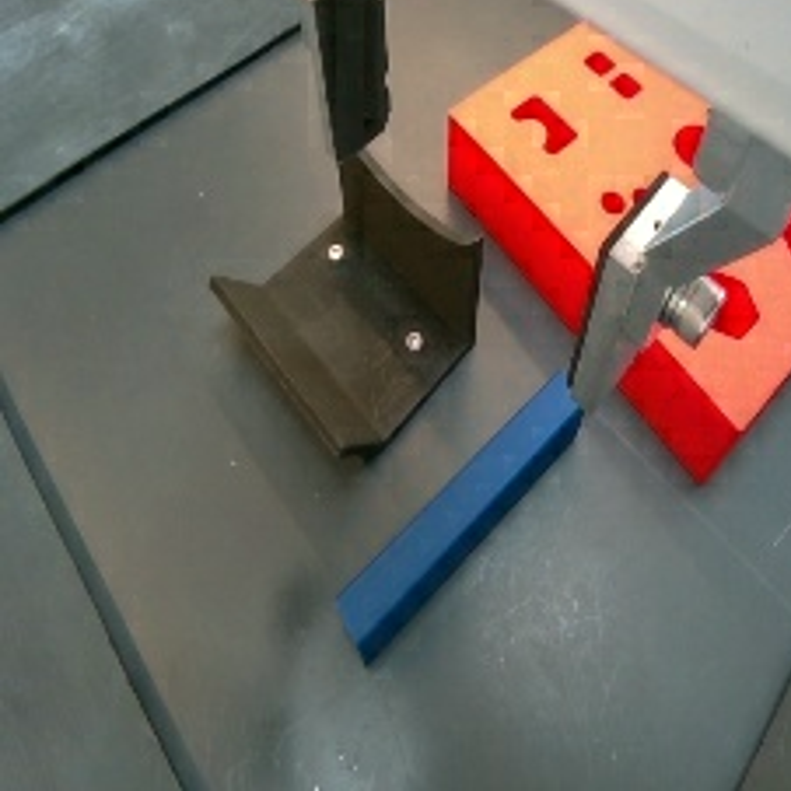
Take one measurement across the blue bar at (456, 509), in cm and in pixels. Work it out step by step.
Real size ≈ 3.1 cm
Endpoints: (441, 495), (484, 536)
Size in pixels = sqrt((484 - 441)^2 + (536 - 495)^2) = 59 px
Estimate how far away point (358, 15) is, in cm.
14.9
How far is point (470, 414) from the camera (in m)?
0.33
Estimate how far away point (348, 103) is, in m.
0.16
